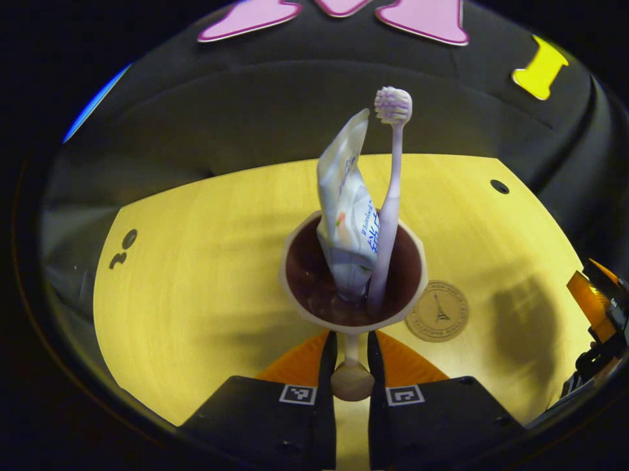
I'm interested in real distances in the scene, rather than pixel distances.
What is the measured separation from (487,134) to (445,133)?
0.126 meters

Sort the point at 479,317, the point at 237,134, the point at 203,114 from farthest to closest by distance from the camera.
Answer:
1. the point at 237,134
2. the point at 203,114
3. the point at 479,317

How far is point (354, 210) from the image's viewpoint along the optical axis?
0.291 ft

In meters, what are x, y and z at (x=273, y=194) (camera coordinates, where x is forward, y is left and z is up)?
(0.329, 0.068, 0.074)

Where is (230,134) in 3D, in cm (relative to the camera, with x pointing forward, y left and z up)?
(27.8, 14.0, 17.8)

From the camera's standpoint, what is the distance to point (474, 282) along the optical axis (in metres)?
0.214

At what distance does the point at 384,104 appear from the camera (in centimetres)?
7.8

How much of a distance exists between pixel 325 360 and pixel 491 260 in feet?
0.958

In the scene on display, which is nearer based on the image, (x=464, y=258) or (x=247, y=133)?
(x=464, y=258)

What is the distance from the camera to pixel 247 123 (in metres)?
0.264

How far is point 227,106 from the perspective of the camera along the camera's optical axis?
22.5 centimetres

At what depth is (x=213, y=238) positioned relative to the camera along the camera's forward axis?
0.291 m

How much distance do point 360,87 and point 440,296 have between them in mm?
338

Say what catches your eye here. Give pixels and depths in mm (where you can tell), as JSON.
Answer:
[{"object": "cup", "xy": [355, 320]}, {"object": "desktop", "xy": [198, 261], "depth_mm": 270}, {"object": "coaster", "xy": [439, 311], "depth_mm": 200}]

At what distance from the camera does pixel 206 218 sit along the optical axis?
315 mm

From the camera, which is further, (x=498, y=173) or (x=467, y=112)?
(x=498, y=173)

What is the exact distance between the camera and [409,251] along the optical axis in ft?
0.362

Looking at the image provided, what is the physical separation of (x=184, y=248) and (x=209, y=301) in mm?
111
